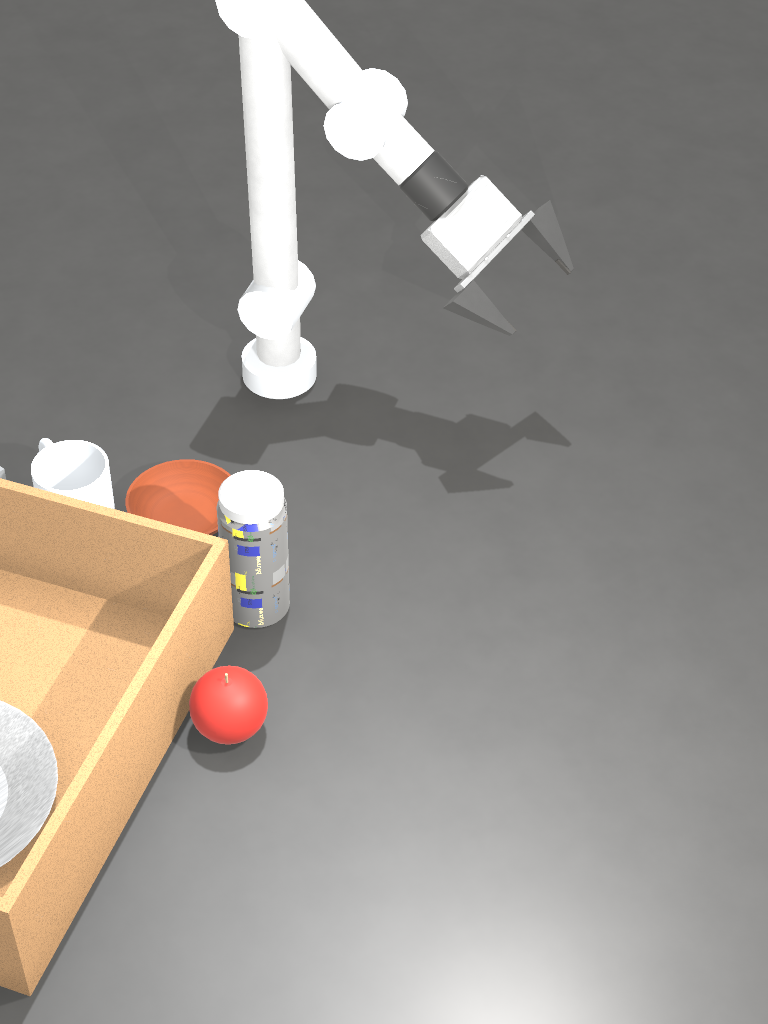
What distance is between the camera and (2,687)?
4.755 feet

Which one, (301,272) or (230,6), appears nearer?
(230,6)

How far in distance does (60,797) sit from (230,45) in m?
1.297

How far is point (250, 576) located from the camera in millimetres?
1453

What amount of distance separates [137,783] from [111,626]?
0.199 meters

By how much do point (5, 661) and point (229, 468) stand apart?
32.5 centimetres

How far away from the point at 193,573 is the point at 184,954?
0.350m

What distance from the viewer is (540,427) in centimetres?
172.1

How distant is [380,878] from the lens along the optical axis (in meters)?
1.320

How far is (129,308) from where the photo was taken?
1853 mm

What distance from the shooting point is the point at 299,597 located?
5.049 ft

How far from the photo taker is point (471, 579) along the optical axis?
5.120ft

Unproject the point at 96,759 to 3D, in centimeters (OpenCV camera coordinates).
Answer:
(-22.4, 19.3, 125.2)

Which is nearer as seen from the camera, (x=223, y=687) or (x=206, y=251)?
(x=223, y=687)

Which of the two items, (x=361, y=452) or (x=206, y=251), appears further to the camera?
(x=206, y=251)

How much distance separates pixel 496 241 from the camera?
1.557 m

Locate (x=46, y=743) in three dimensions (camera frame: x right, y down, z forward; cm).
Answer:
(-29.0, 19.9, 138.1)
